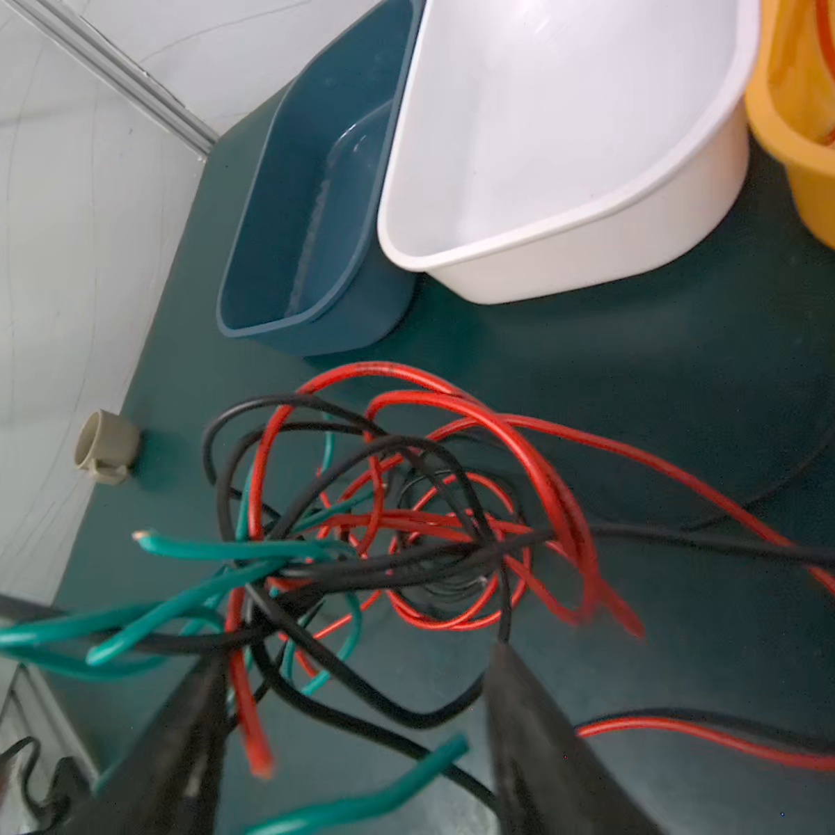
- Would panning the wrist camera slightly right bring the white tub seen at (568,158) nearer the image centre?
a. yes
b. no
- a
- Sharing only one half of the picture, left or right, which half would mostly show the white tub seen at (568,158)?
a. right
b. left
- a
